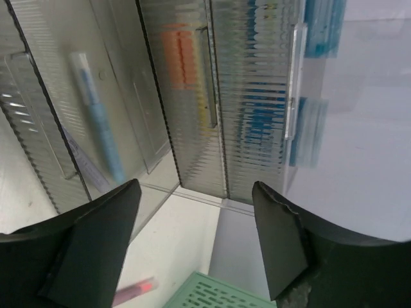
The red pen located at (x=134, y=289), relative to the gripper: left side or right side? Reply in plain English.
From the hand's current position, the red pen located at (x=134, y=289) is to the left.
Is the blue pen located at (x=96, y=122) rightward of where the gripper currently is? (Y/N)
N
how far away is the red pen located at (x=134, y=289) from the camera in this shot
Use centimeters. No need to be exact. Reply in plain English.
In camera coordinates, the red pen located at (x=134, y=289) has a depth of 31cm.
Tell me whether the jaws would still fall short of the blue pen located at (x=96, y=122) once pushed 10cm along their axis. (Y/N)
N
